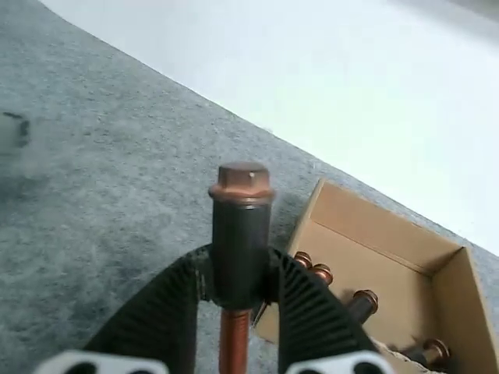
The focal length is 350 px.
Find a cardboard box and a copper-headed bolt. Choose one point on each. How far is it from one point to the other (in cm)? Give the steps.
Cardboard box: pixel (422, 276), depth: about 34.4 cm
Copper-headed bolt: pixel (320, 268), depth: about 28.1 cm
Offset in the image plane: about 11.2 cm
Depth offset = 34.4 - 28.1 = 6.3 cm
Straight-line distance = sqrt(offset in the image plane^2 + depth offset^2) = sqrt(11.2^2 + 6.3^2) = 12.9 cm
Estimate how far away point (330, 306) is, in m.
0.09
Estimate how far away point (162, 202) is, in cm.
30.6
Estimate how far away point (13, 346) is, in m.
0.18
